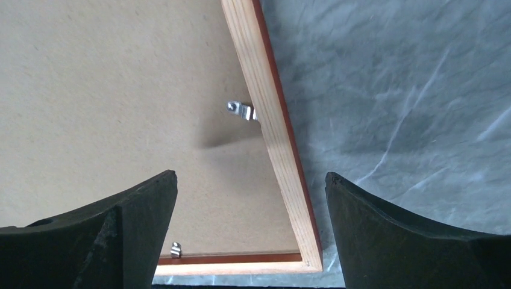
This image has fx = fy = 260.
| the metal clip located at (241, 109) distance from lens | 16.0 cm |
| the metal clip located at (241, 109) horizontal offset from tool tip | 0.6 cm left |
